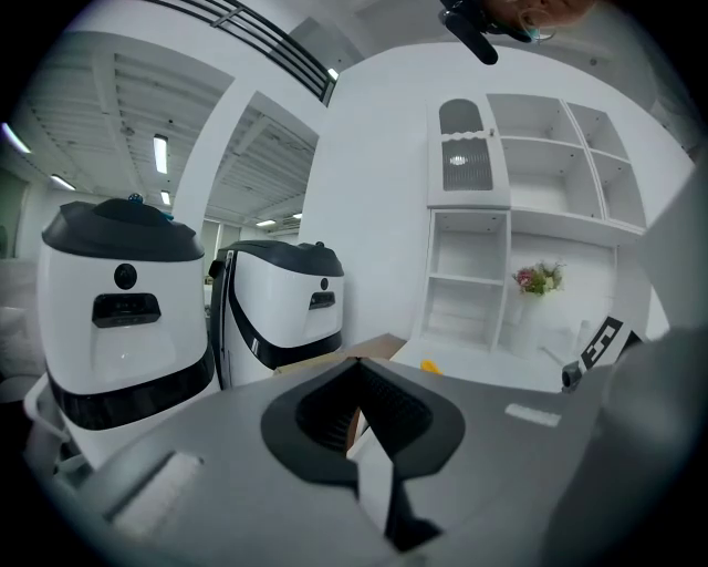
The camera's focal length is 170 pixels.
(1) I'd like to know the distance between pixel (418,310) and pixel (259,175). [cm]
Solution: approx. 333.5 cm
(2) What is the depth value of pixel (218,384), in cm?
Solution: approx. 44.0 cm
(3) Pick the nearer of pixel (418,310) and pixel (420,212).
Solution: pixel (418,310)
(4) Distance from pixel (350,195) to pixel (309,145), in cm?
Solution: approx. 109.1 cm
(5) Depth of pixel (304,215) from the viewer, in cm?
Solution: approx. 134.8 cm
(6) depth of pixel (309,145)
[cm]
Solution: approx. 149.1 cm
